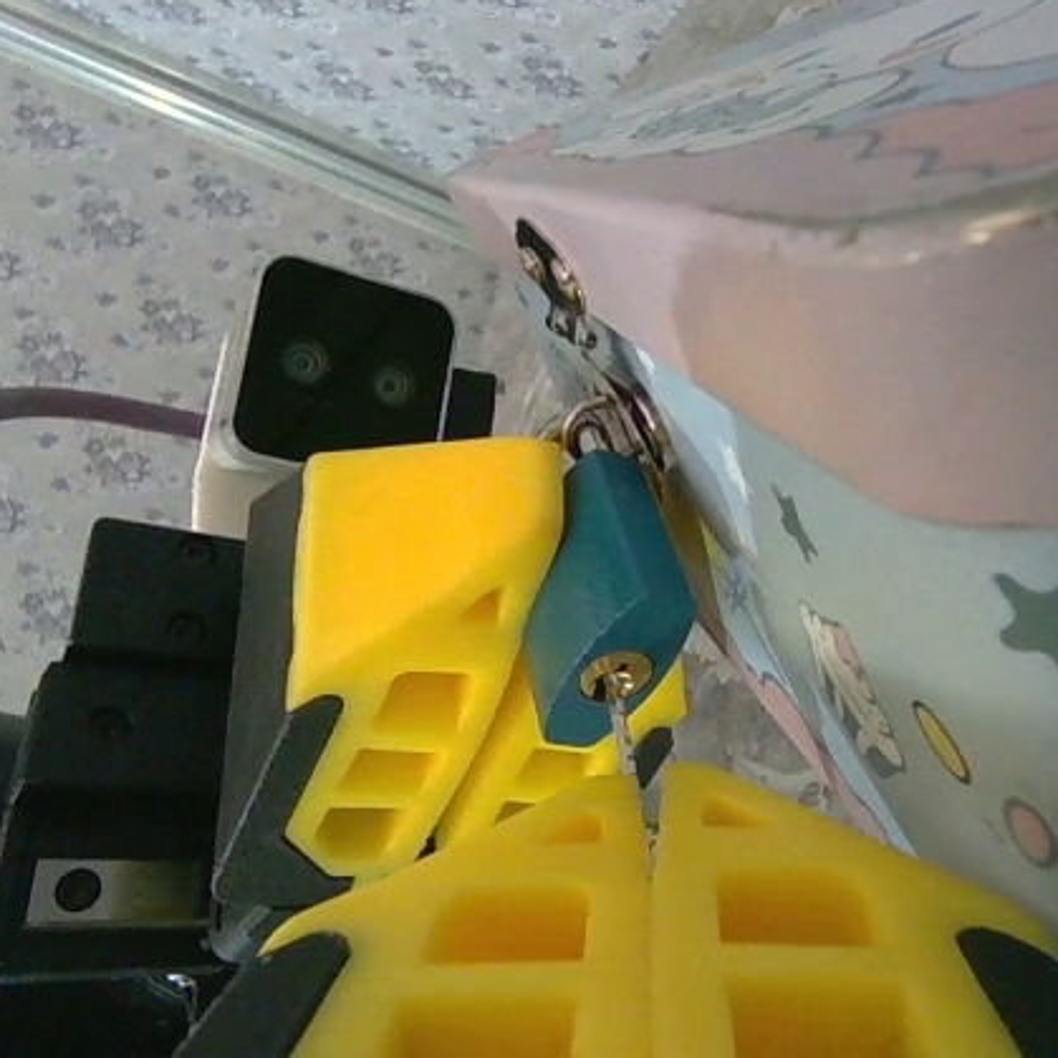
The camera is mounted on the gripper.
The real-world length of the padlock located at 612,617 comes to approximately 32 mm.
